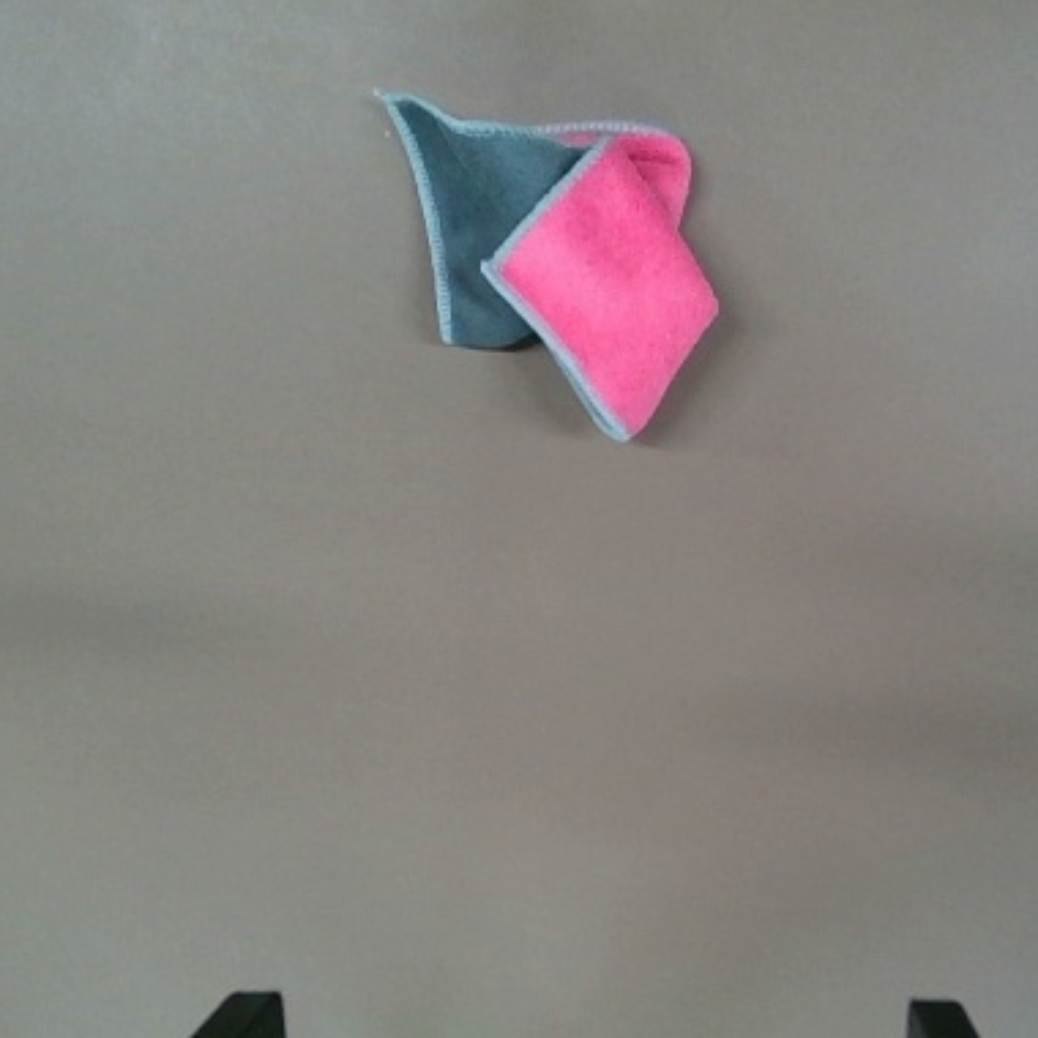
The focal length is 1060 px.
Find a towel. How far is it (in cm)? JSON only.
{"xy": [555, 247], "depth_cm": 49.2}
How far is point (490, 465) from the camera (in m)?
0.553
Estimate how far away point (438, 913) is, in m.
0.645
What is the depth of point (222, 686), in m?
0.591
